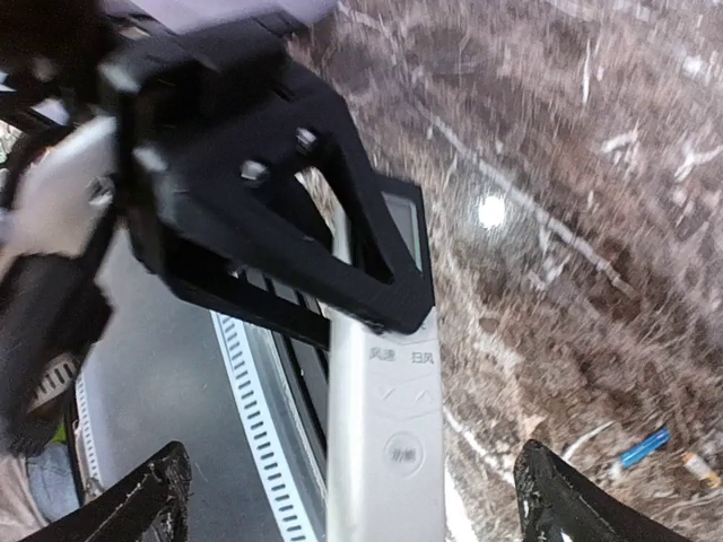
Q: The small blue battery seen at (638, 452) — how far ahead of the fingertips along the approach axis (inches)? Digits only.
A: 3
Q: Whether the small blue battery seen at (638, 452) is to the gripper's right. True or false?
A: true
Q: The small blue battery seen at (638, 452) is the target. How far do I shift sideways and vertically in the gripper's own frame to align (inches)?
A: 8 to the right; 5 down
